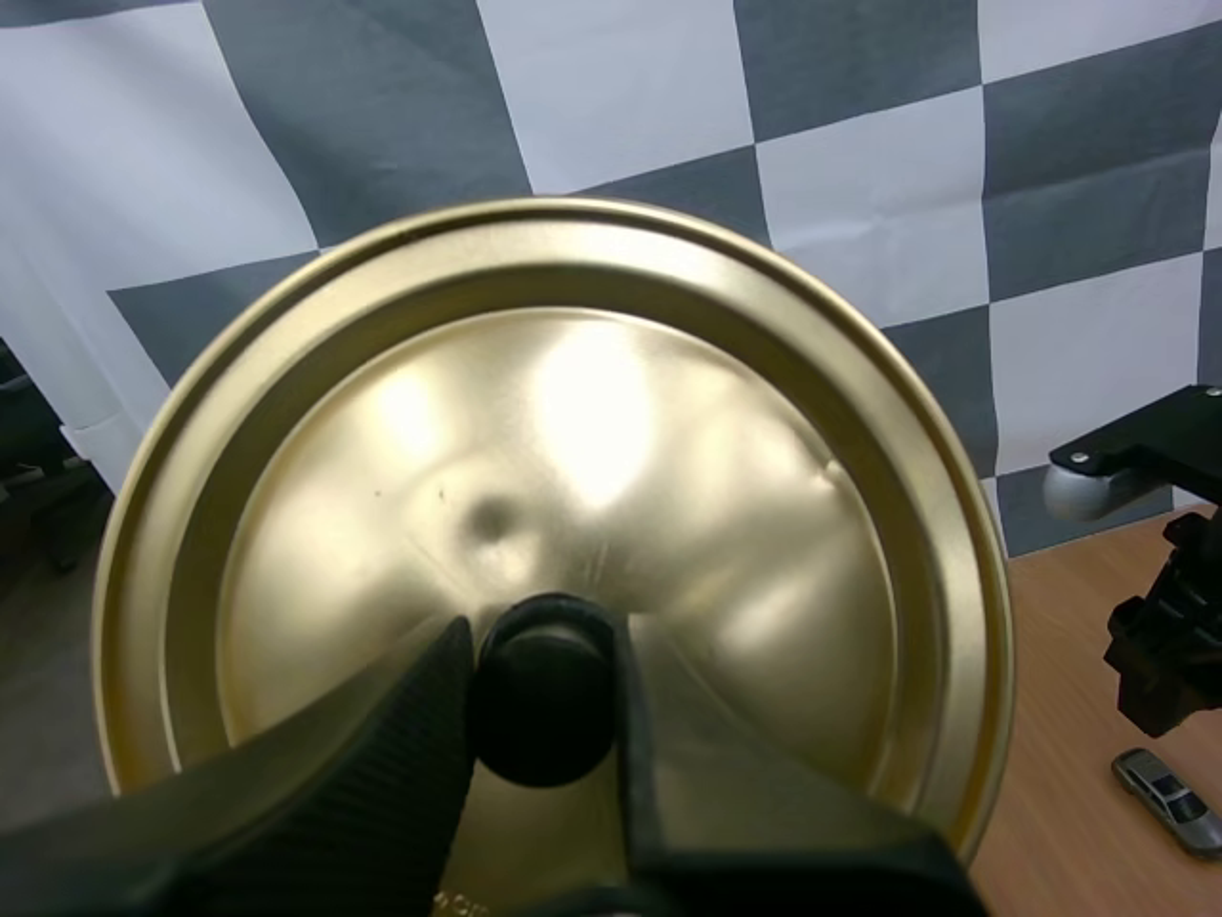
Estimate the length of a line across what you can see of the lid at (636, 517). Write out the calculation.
True size: about 16.8 cm
Edges: (128, 477), (998, 546)
Apparent size = sqrt((998 - 128)^2 + (546 - 477)^2) = 873 px
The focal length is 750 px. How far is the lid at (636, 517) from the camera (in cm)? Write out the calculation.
Depth = focal length * true size / apparent size = 750 * 16.8 / 873 = 14.4 cm
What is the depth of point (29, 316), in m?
0.496
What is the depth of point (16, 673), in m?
2.156
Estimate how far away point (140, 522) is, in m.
0.144
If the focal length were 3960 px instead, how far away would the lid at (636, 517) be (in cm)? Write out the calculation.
Depth = focal length * true size / apparent size = 3960 * 16.8 / 873 = 76.2 cm
